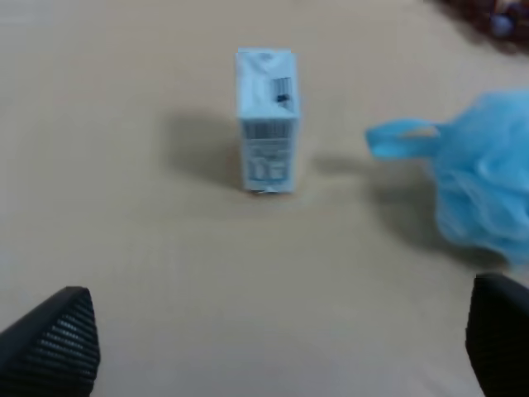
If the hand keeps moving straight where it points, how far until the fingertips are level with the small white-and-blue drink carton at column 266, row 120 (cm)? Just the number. 23.2
